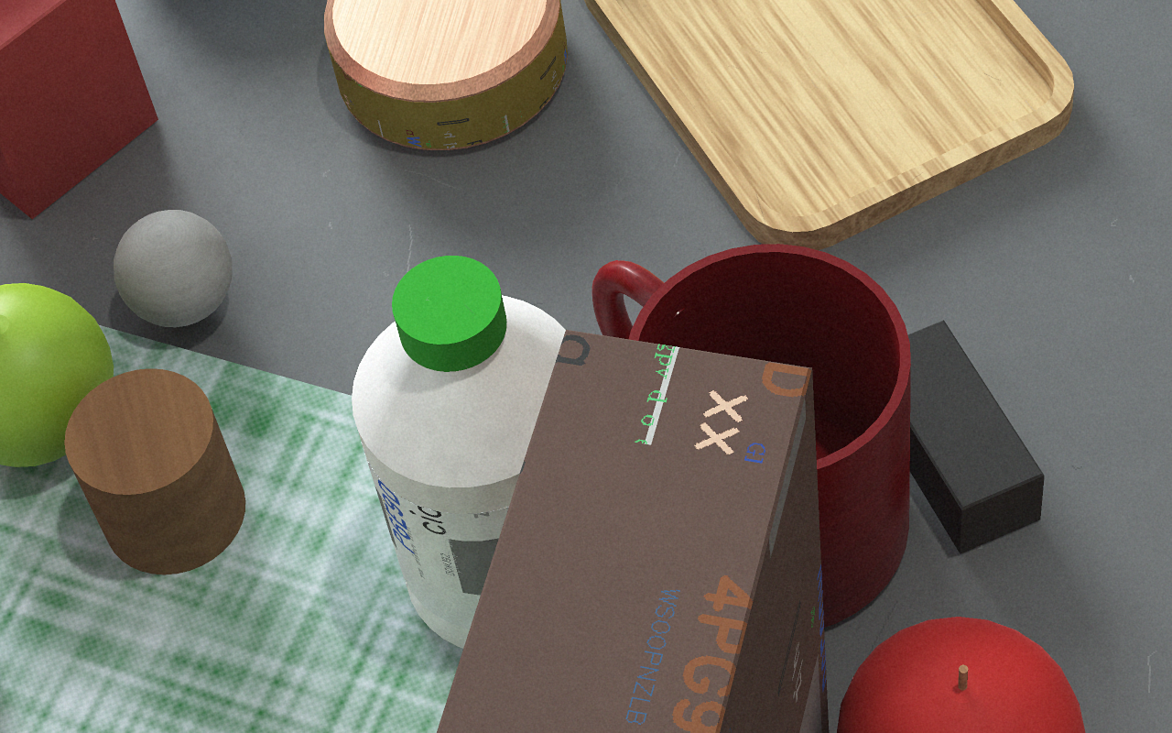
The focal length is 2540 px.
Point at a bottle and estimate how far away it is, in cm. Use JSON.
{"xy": [451, 426], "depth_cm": 70.2}
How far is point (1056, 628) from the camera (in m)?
0.778
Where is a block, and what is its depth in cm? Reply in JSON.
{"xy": [966, 446], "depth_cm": 78.6}
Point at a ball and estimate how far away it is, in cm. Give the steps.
Location: (172, 268)
Edges: (113, 268), (231, 268)
Apparent size = 231 - 113 = 118 px
True size ≈ 3.9 cm
Depth = focal length × true size / apparent size = 2540 × 3.9 / 118 = 83.9 cm
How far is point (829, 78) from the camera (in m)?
0.908
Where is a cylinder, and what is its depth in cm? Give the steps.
Location: (156, 471)
Edges: (116, 375), (193, 568)
Apparent size = √((193 - 116)² + (568 - 375)²) = 208 px
True size ≈ 6.7 cm
Depth = focal length × true size / apparent size = 2540 × 6.7 / 208 = 81.8 cm
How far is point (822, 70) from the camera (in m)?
0.911
